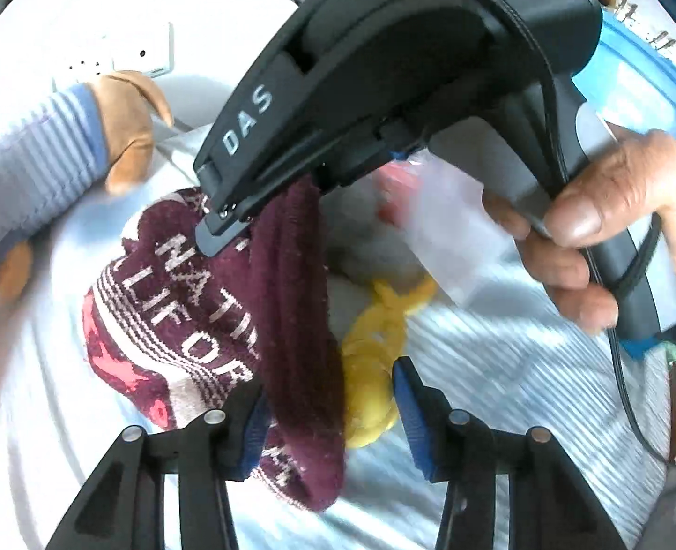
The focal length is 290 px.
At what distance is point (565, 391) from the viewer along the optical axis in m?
0.239

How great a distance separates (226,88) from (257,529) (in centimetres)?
61.5

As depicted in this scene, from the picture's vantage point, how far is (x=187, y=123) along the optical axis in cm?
41.0

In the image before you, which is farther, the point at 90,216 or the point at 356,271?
the point at 90,216

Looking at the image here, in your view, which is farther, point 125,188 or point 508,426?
point 125,188

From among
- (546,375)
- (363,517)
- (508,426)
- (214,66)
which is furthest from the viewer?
(214,66)

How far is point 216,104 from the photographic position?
0.432 meters

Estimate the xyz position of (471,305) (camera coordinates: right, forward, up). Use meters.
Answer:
(0.145, 0.288, -0.032)

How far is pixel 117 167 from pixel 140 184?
0.159ft

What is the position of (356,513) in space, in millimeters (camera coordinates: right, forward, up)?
(14, 150, -165)

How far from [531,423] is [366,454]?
0.179 meters

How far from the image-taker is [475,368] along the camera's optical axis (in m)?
0.242

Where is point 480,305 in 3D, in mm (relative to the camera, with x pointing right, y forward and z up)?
(158, 290, -33)

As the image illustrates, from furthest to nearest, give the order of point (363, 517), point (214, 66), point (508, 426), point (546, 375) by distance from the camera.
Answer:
point (214, 66) → point (546, 375) → point (508, 426) → point (363, 517)

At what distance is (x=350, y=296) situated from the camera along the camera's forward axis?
7.37 inches

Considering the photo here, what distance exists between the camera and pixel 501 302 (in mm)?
302

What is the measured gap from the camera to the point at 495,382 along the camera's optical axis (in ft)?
0.771

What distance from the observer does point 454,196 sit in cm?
14.0

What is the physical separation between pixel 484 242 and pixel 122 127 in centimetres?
35.5

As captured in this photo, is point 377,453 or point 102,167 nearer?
point 377,453

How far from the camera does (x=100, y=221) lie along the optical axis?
246 mm

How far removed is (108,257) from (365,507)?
326 millimetres

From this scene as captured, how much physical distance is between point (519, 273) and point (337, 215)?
0.280m
